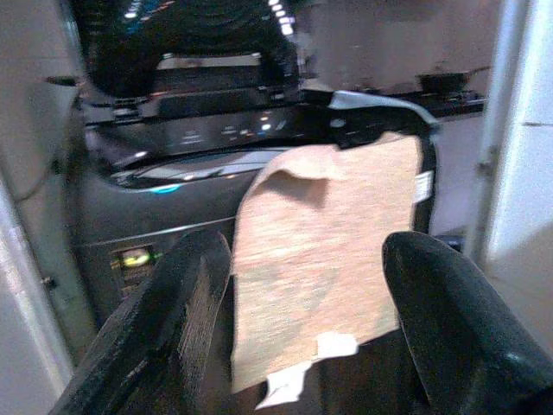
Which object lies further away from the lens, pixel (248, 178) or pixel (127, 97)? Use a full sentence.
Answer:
Measured from the camera, the farther of pixel (248, 178) and pixel (127, 97) is pixel (127, 97).
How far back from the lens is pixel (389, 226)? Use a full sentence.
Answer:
In this image, the depth of pixel (389, 226) is roughly 0.499 m.
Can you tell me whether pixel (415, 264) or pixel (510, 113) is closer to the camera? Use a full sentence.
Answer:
Checking pixel (415, 264) against pixel (510, 113), the one with less depth is pixel (415, 264).
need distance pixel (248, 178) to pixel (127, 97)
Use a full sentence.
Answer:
The actual distance between pixel (248, 178) and pixel (127, 97) is close to 0.260 m.
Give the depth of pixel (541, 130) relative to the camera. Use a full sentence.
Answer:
Along the camera's viewing axis, pixel (541, 130) is 0.483 m out.
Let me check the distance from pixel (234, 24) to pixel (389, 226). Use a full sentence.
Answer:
distance from pixel (234, 24) to pixel (389, 226) is roughly 0.375 m
